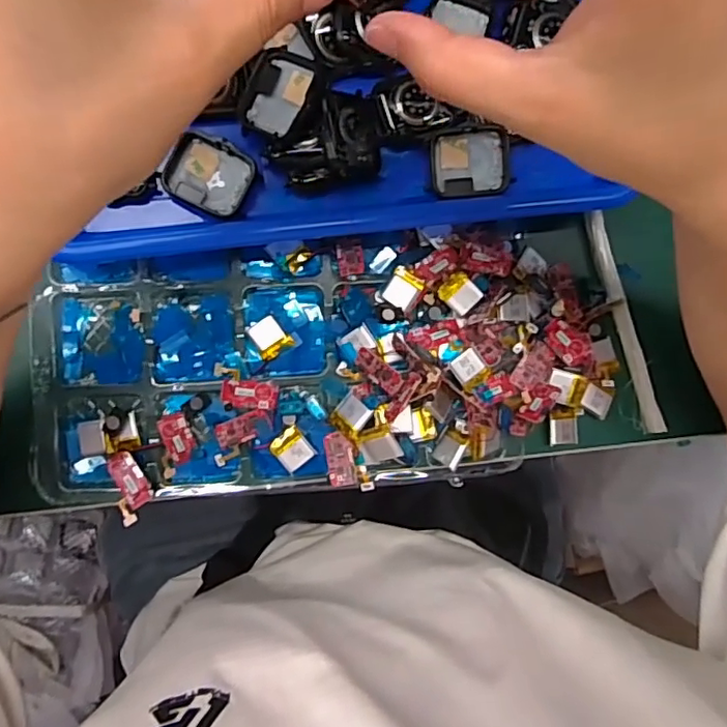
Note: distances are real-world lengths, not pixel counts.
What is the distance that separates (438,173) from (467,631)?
0.234 meters

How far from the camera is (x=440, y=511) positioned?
1.469ft

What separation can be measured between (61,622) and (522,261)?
32.03 inches

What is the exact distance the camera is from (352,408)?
323mm

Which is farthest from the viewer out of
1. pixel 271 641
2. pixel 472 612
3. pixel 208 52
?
pixel 472 612

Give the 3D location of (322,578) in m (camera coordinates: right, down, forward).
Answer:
(-0.025, 0.133, 0.369)

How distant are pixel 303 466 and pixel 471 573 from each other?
4.27 inches

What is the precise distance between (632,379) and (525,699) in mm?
198

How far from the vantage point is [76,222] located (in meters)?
0.155

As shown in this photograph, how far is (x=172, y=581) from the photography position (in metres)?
0.480

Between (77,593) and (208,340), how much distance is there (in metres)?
0.666

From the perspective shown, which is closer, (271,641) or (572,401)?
(271,641)

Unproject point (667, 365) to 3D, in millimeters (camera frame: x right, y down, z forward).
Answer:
(180, 1, 353)

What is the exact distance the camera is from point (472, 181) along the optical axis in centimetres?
32.6

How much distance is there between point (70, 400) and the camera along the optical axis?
31.8cm

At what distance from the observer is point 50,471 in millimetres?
311

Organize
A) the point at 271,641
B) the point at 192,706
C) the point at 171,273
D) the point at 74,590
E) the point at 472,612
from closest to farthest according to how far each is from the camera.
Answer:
the point at 192,706
the point at 271,641
the point at 472,612
the point at 171,273
the point at 74,590

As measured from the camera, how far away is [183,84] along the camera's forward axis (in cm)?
14.9

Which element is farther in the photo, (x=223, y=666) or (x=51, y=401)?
(x=51, y=401)

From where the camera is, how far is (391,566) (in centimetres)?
36.2

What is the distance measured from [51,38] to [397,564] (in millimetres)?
317

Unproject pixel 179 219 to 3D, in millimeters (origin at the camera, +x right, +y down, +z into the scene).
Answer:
(-99, -78, 320)

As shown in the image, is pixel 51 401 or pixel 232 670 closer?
pixel 232 670
